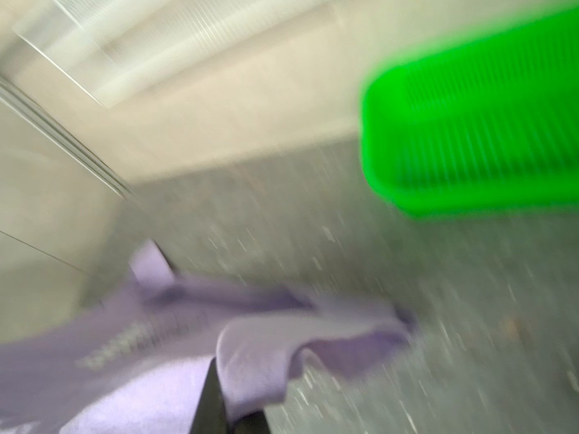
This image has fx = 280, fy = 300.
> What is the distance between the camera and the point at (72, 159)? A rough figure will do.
The photo places the point at (72, 159) at a depth of 70 centimeters.
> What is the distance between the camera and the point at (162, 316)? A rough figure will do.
The photo places the point at (162, 316) at a depth of 49 centimeters.
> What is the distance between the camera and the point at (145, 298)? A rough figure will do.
The photo places the point at (145, 298) at a depth of 52 centimeters.
